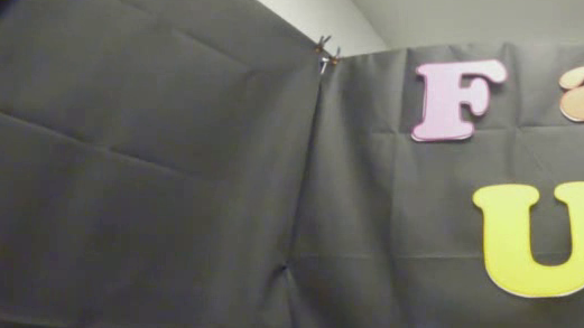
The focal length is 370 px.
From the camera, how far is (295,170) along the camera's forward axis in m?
1.171

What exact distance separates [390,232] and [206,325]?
56.3 cm

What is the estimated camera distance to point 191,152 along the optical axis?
0.934 metres

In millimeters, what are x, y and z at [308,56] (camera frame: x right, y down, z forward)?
(30, -484, 1402)

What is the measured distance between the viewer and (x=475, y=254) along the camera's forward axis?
757mm

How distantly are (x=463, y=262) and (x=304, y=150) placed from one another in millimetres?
679

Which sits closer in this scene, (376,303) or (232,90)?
(376,303)

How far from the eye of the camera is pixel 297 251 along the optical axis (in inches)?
41.27

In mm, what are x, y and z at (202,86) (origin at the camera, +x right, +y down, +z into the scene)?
(-277, -250, 1000)

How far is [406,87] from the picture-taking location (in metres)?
1.168

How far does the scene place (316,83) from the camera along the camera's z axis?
1.392 meters

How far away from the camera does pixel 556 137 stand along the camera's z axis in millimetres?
802

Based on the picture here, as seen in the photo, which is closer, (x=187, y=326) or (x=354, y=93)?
(x=187, y=326)

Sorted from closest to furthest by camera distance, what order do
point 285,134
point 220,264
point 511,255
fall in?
point 511,255
point 220,264
point 285,134

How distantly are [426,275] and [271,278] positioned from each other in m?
0.444

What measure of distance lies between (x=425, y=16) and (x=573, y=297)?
296.0 centimetres

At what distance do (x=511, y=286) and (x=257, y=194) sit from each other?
0.750 meters

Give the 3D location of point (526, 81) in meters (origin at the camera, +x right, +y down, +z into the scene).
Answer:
(0.710, -0.343, 0.955)

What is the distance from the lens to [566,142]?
77.7 centimetres

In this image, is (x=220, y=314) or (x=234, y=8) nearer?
(x=220, y=314)

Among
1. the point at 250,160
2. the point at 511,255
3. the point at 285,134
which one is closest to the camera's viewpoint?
the point at 511,255

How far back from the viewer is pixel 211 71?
3.389ft

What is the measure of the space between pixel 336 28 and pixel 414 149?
1992 millimetres
